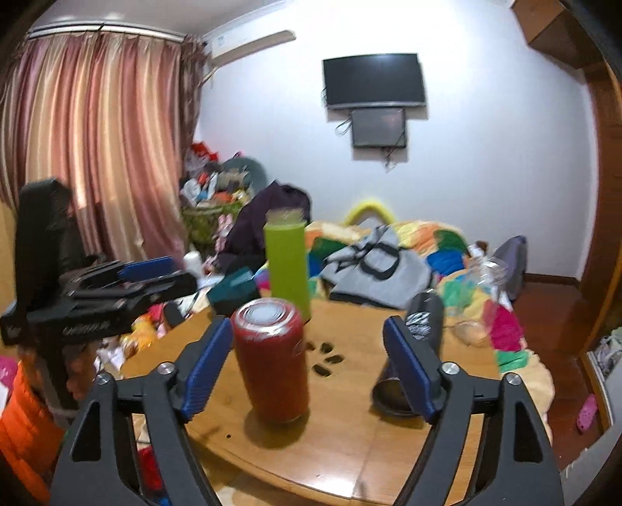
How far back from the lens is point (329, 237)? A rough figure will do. About 99 centimetres
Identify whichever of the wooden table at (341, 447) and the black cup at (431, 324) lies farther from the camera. The black cup
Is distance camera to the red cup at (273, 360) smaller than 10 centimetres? No
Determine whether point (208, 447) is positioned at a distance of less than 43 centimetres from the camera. Yes
